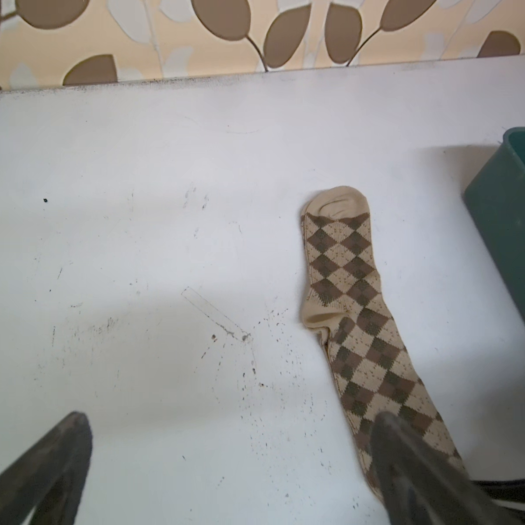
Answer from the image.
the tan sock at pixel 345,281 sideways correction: right 12.9 centimeters
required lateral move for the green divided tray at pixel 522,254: right
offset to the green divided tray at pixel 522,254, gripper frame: right 31.2 centimeters; down 4.4 centimeters; forward 21.6 centimeters
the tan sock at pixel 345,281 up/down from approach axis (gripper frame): down 7.5 centimeters
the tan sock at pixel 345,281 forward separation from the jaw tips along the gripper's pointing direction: 21.9 centimeters
